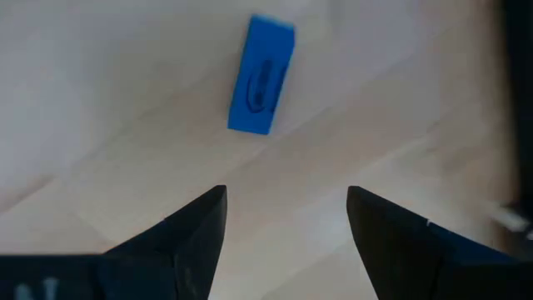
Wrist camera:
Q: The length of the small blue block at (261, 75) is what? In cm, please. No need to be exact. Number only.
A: 5
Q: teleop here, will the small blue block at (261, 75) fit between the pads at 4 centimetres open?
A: Yep.
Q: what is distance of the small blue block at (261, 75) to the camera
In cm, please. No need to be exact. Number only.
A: 12
